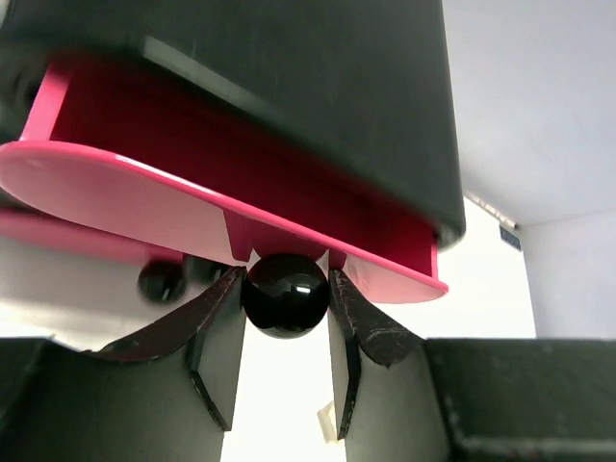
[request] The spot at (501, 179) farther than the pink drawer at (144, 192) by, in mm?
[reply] 540 millimeters.
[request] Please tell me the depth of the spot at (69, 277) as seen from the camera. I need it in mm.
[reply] I'd estimate 224 millimeters.
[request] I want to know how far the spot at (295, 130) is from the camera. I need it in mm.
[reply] Maybe 114 millimeters.
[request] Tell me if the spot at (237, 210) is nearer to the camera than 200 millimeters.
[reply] Yes
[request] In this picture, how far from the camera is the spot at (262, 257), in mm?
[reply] Roughly 142 millimeters.
